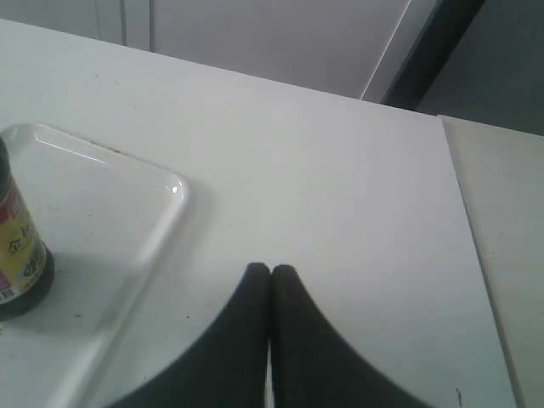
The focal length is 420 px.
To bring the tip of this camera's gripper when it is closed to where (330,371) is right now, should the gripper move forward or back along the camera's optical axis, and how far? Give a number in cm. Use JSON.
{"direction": "back", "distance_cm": 5.1}

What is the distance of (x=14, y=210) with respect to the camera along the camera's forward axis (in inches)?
9.75

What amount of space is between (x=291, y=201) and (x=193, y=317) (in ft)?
0.509

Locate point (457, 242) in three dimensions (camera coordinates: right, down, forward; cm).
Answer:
(19.8, 5.9, 44.6)

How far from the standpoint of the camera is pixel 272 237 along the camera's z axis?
405 millimetres

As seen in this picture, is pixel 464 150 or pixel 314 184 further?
pixel 464 150

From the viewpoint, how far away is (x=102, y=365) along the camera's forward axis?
1.015ft

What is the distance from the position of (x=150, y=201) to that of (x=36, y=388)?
174mm

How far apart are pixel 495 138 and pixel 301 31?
484 millimetres

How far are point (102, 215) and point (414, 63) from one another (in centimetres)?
75.9

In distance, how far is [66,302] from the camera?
331mm

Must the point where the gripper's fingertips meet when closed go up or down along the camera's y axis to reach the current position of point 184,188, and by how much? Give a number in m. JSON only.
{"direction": "up", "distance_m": 0.030}

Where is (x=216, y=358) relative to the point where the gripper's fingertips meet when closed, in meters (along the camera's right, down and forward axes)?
(-0.009, -0.003, -0.049)

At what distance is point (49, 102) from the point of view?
459mm

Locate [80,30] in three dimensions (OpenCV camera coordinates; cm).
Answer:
(-43.8, -36.0, 97.4)

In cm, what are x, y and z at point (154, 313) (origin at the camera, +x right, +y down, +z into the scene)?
(-9.4, 10.2, 34.0)

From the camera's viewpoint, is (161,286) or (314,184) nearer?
(161,286)

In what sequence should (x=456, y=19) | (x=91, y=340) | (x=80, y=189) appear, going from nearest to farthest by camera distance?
1. (x=91, y=340)
2. (x=80, y=189)
3. (x=456, y=19)

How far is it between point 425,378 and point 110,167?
34.4 centimetres

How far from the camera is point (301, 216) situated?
1.403ft

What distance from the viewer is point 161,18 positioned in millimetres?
920

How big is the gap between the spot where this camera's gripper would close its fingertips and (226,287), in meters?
0.254

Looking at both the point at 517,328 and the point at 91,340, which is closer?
the point at 91,340

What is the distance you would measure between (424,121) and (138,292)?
0.421 m

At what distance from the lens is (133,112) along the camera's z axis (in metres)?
0.474

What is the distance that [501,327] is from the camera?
0.394 m

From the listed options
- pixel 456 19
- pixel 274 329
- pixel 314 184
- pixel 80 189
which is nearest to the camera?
pixel 274 329
